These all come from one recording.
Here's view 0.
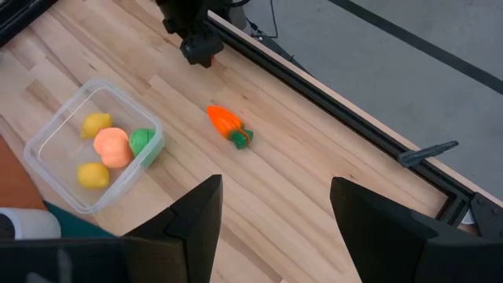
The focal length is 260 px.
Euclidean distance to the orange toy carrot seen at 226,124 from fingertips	0.308 m
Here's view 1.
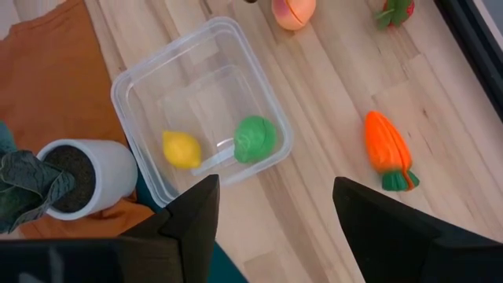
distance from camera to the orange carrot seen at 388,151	0.271 m
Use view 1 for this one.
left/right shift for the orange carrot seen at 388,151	right 0.137 m
